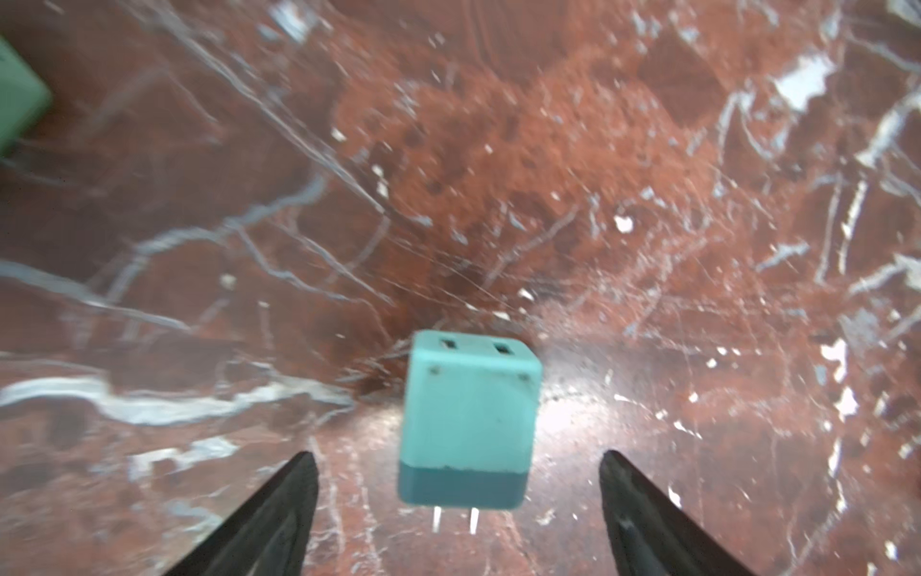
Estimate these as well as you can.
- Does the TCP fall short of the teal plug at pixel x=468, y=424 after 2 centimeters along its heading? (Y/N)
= N.
